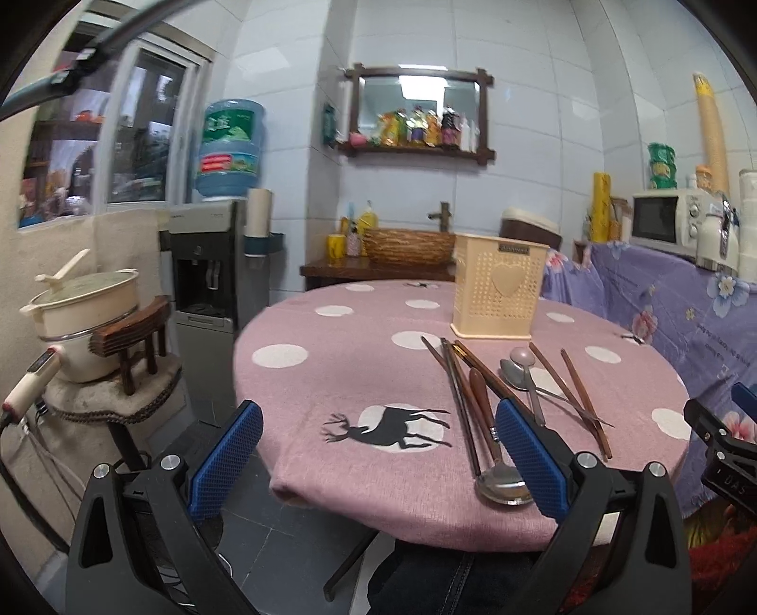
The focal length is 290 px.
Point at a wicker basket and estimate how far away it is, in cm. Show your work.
Position in the image: (400, 246)
Endpoints: (408, 264), (409, 230)
Size in the image = √((409 - 408)² + (264 - 230)²) = 34 px
Actual size ≈ 12.7 cm
Depth = focal length × actual size / size in the image = 290 × 12.7 / 34 = 108.3 cm
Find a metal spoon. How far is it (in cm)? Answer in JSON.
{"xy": [511, 372], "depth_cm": 30.7}
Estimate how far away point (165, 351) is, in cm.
51.6
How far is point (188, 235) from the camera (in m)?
0.86
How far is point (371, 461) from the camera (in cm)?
19.1
